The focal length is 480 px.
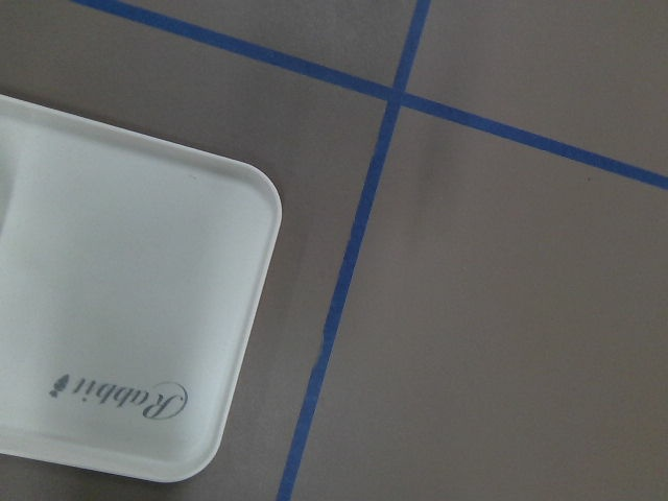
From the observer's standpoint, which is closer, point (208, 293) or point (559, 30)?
point (208, 293)

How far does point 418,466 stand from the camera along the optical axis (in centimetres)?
35.6

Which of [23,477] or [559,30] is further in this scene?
[559,30]

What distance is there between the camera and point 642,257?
1.219 feet

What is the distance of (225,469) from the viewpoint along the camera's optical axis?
1.108 ft

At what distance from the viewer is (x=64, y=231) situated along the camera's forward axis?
311mm

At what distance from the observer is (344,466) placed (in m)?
0.349

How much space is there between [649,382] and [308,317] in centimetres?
27.6

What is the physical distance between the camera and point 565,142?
1.171 feet

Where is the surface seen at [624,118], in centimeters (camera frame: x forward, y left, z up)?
(36.3, -21.9, 9.9)

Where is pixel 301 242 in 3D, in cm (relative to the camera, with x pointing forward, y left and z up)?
(33.6, 2.3, 0.4)

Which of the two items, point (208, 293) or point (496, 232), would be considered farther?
point (496, 232)

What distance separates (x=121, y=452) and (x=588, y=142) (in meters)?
0.398

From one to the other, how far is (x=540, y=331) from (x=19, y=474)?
0.379 m

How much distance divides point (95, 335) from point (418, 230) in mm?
231

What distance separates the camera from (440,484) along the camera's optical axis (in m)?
0.360

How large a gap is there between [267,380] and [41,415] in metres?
0.149

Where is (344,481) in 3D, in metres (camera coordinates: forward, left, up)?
(0.350, -0.008, -0.169)

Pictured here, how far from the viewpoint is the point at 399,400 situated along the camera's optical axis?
1.154 feet

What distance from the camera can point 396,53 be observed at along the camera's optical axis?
33.7cm

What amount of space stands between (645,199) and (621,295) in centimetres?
7.6
